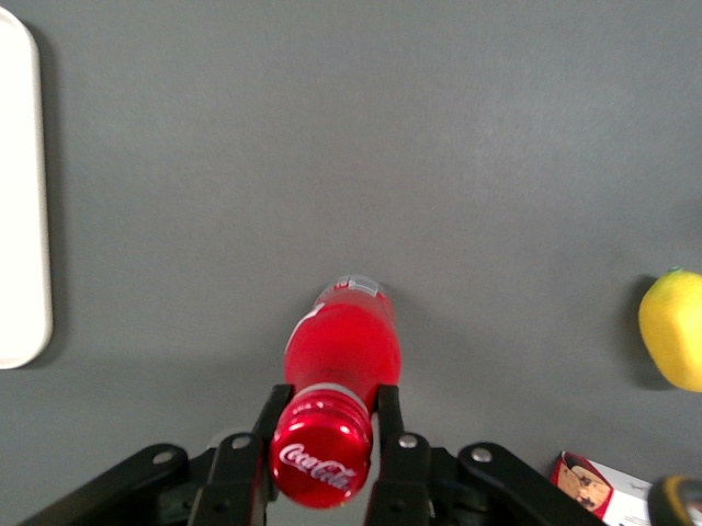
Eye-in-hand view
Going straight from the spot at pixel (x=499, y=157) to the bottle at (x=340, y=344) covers 20.6 cm.
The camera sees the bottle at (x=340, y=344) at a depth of 17.2 cm.
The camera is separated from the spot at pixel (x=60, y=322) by 32.2 cm.
